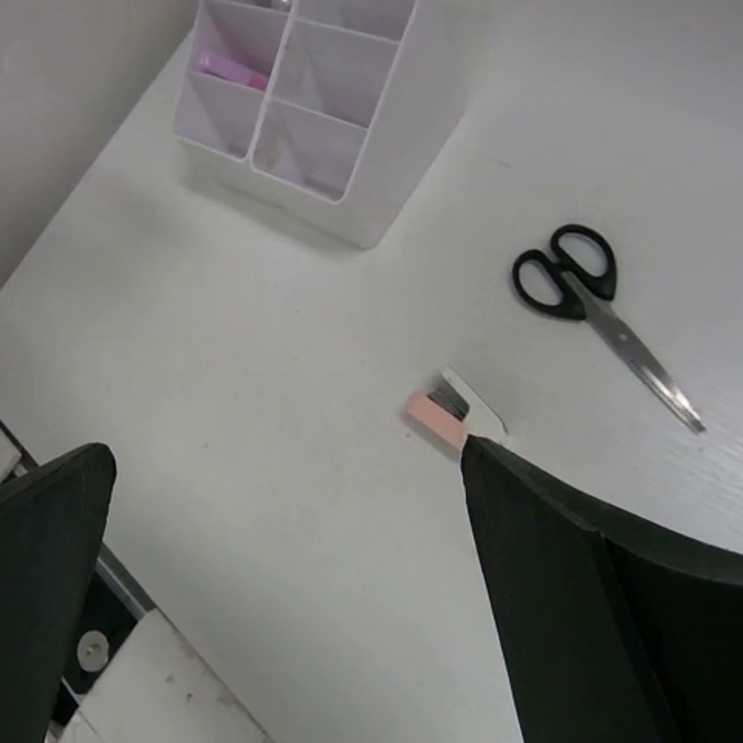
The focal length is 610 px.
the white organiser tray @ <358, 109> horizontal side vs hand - Right.
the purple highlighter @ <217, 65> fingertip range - 17.1 in.
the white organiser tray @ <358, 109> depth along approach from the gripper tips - 15.6 in.
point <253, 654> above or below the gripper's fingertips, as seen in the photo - Below.
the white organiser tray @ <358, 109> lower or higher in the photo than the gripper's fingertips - Higher.
